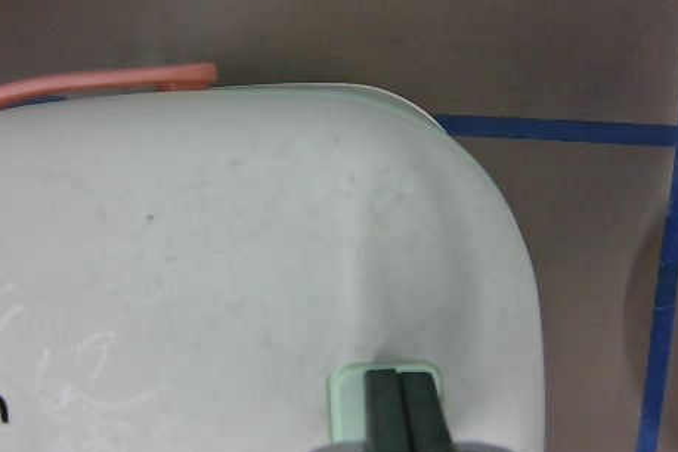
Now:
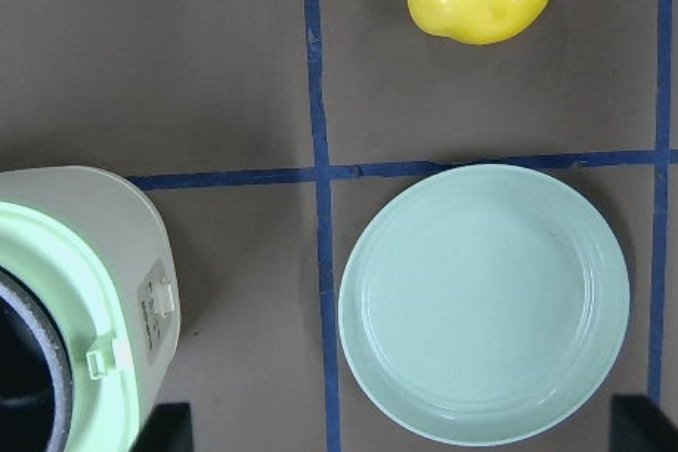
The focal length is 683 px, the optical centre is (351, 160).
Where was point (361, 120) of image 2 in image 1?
out of view
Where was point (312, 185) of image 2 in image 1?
[670, 152]
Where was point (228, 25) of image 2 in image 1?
out of view
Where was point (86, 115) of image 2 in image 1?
[363, 21]
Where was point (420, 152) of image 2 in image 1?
out of view
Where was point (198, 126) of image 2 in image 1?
[519, 49]
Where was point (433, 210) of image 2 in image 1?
out of view
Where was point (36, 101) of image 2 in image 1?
out of view
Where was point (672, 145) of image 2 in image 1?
out of view
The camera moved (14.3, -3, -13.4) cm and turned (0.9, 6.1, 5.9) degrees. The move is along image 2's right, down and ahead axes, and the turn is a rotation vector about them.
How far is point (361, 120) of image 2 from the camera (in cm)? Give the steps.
In image 1: out of view, so can't triangulate
Depth by eye ≈ 46.8 cm
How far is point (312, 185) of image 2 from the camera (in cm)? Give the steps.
In image 1: (670, 152)
Lens distortion: small
Without the rotation = (670, 152) rotated by (-0.9, -6.1, -5.9) degrees = (583, 135)
Disparity in x = 583 − 312 = 271 px
Pixels from centre = 583 − 351 = 232 px
Depth = (focal length × move right − pixels from centre × move ahead) / disparity = (683 × 14.3 − 232 × (-13.4)) / 271 = (9766.9 − (-3108.8)) / 271 = 12875.7 / 271 = 47.5 cm
